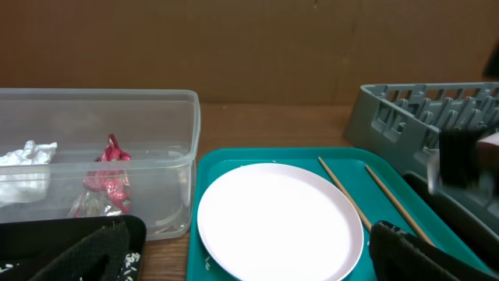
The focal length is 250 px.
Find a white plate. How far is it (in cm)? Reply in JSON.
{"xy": [281, 232], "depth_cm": 28.9}
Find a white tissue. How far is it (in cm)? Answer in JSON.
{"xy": [23, 187], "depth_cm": 21.7}
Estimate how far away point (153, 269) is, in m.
0.248
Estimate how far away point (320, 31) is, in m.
0.553
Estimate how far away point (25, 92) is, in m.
0.339
